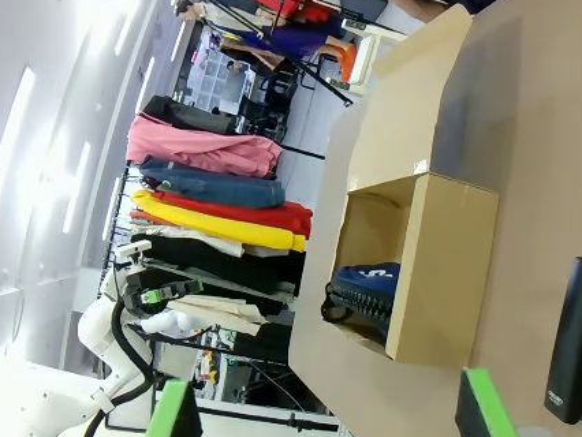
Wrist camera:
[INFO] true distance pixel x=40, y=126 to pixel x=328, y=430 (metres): 3.62
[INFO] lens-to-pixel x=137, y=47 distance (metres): 5.53
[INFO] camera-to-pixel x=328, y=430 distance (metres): 1.30
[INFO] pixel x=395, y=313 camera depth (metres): 0.45
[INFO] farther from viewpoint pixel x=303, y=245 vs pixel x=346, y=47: pixel x=346, y=47
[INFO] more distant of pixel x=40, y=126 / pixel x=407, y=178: pixel x=40, y=126
